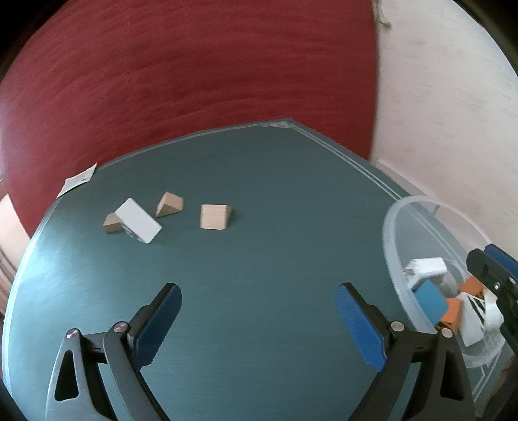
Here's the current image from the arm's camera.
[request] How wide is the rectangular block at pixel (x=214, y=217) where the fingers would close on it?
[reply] About 3.5 cm.
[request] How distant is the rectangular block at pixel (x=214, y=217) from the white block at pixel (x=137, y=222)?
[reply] About 9.9 cm.
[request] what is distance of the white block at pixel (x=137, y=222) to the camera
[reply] About 21.2 cm.
